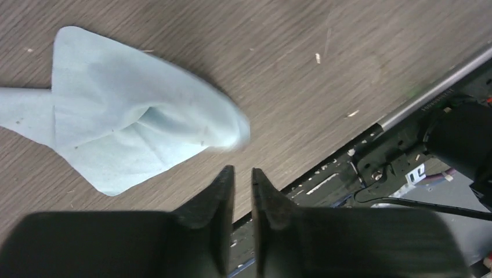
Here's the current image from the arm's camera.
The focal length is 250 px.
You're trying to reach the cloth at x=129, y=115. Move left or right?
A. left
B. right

A

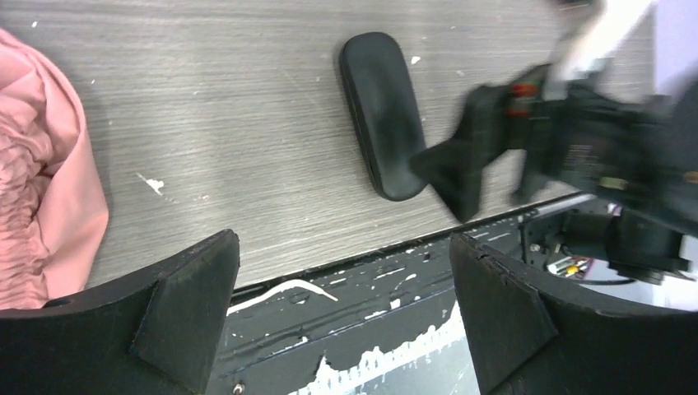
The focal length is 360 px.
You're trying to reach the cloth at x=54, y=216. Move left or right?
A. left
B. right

A

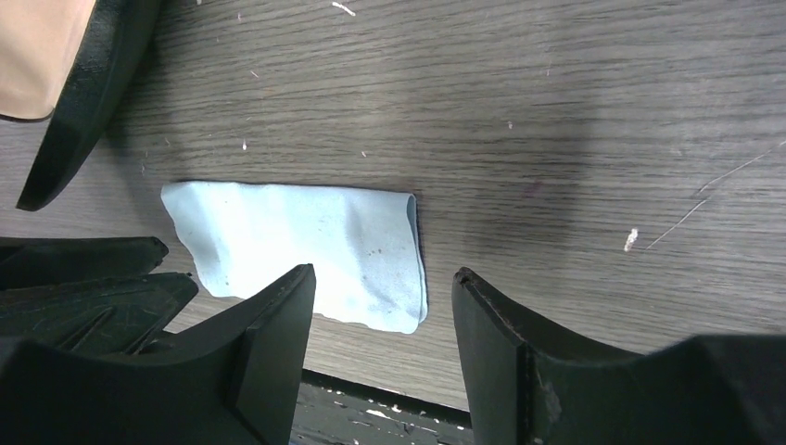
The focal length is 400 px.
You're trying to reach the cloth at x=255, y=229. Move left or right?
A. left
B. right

A

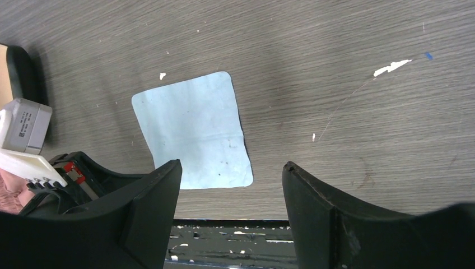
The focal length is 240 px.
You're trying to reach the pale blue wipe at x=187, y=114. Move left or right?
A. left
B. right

A

